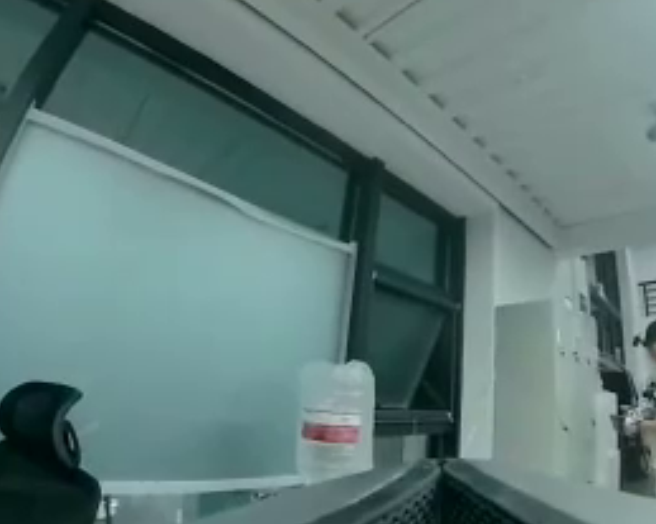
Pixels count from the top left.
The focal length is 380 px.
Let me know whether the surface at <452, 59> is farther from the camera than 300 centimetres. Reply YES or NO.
NO
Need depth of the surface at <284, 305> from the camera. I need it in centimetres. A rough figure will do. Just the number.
184
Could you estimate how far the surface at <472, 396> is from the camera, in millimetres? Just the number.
2240
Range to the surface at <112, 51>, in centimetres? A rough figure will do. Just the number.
158
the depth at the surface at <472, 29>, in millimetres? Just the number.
1587
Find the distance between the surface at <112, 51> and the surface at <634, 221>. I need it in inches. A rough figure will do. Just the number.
149
